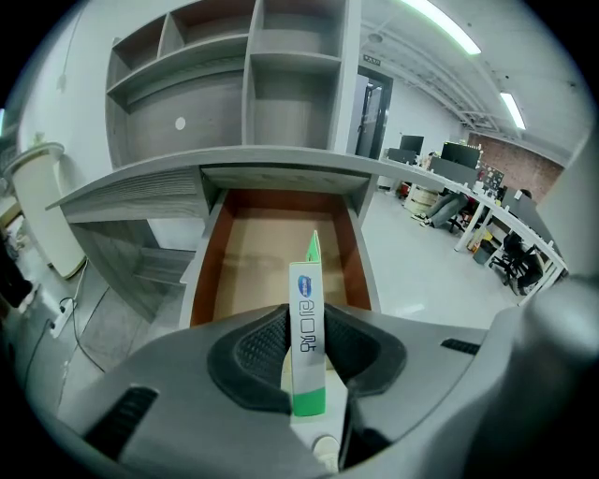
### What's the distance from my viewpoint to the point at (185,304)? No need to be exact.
11 centimetres

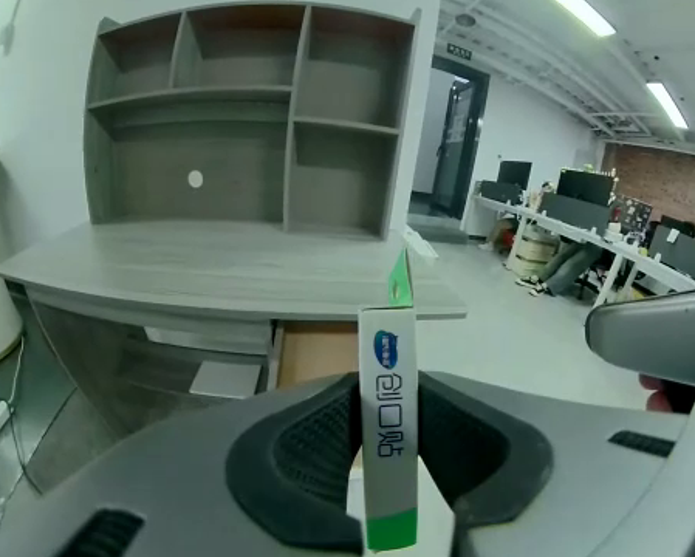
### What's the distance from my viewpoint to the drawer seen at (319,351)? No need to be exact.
41 centimetres

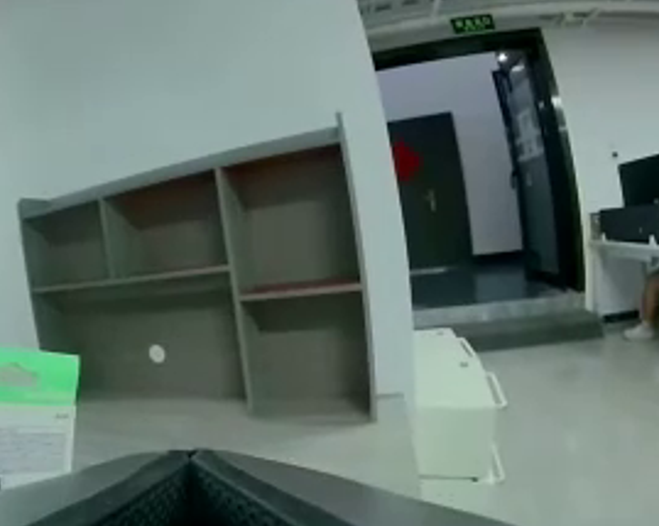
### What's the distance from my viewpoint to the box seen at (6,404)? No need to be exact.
11 centimetres

